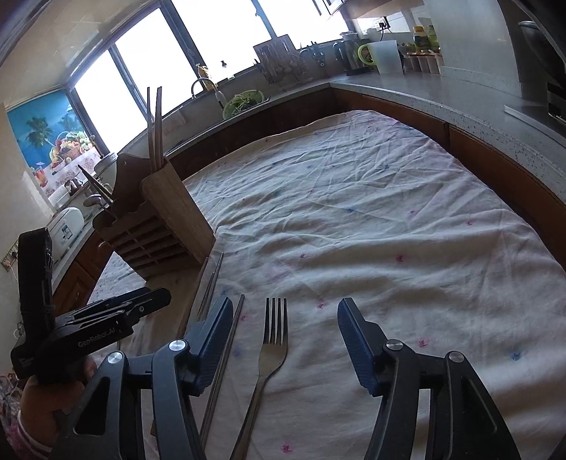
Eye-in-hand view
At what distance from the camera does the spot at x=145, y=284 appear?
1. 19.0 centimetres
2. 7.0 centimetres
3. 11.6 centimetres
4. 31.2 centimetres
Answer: 4
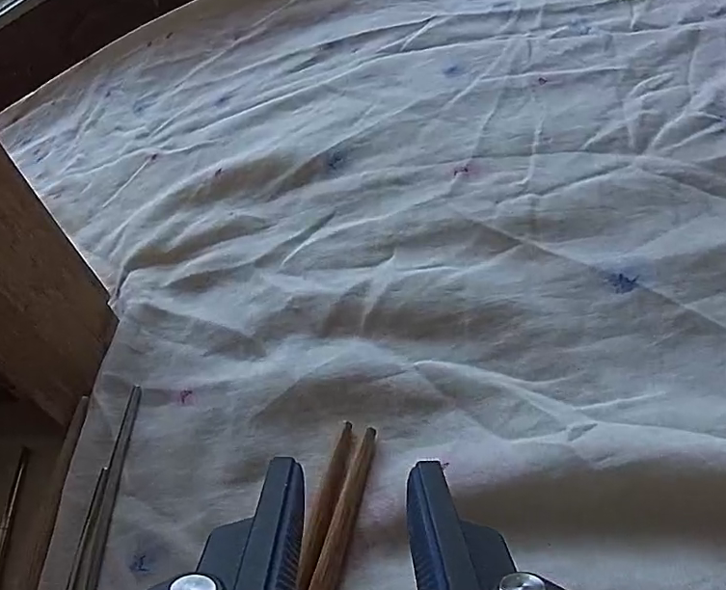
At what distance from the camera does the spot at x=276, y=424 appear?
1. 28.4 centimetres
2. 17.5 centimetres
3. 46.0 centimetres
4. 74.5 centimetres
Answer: 2
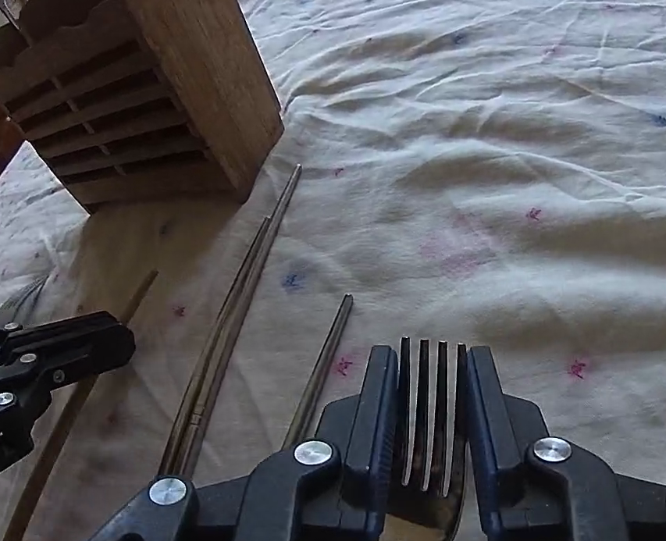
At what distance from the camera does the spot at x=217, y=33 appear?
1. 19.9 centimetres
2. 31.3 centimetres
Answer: 1
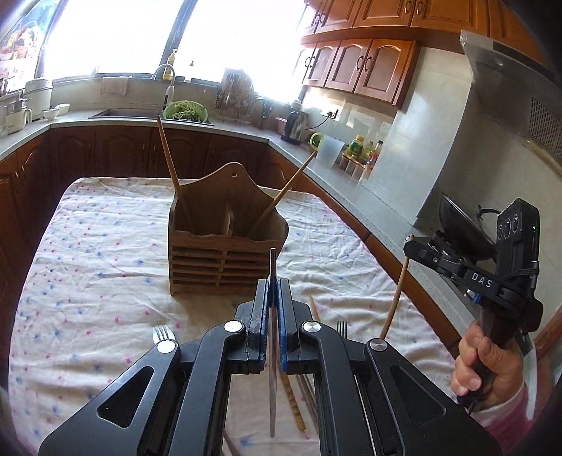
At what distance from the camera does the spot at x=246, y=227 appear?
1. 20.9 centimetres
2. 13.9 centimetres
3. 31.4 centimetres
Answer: 3
